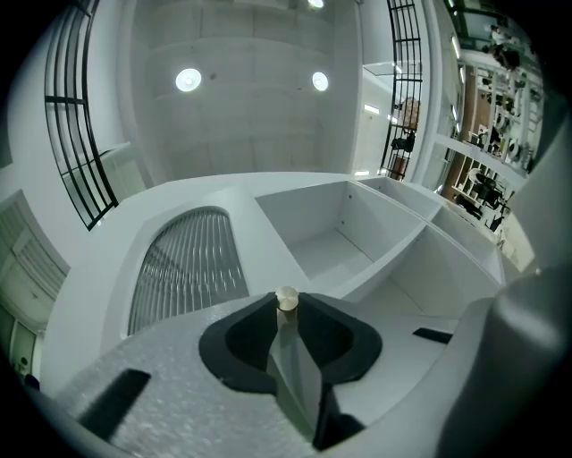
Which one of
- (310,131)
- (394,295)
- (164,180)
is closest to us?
(394,295)

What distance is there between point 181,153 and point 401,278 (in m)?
4.71

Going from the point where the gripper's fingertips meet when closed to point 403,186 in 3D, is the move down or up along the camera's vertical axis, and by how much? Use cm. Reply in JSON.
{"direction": "up", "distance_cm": 24.8}

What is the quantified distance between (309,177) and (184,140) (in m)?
3.77

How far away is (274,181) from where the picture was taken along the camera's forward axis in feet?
4.05

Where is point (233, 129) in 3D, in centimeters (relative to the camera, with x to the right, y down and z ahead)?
(-144.8, -269.2, 308.8)

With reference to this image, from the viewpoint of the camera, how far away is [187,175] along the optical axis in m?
3.29

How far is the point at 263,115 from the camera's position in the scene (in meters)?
3.08

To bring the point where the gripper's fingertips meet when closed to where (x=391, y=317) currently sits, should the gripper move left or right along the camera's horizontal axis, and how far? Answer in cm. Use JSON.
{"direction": "right", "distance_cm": 30.8}

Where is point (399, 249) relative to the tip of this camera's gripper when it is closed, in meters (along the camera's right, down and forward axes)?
(0.206, -0.012, 0.102)

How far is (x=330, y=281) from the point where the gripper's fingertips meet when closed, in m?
0.37

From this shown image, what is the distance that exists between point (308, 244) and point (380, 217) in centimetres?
29.0

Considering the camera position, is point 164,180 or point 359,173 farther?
point 359,173

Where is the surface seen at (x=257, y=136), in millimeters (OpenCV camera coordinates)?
(-824, -2609, 3404)

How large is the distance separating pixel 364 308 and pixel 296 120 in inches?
179.34

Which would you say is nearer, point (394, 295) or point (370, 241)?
point (394, 295)

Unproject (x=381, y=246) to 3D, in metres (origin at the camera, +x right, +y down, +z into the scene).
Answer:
(0.341, 0.069, 0.428)

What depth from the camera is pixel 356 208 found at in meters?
0.50

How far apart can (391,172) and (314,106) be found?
307.8 cm

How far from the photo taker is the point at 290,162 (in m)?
4.20

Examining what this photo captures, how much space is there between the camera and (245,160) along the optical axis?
3710 millimetres

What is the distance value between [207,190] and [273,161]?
3384 mm

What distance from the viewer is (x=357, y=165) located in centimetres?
466.0

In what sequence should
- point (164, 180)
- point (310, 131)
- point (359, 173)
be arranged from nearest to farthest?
1. point (164, 180)
2. point (310, 131)
3. point (359, 173)

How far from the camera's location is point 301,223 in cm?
50.9

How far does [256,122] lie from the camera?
315.8 cm

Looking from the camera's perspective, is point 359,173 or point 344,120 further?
point 359,173
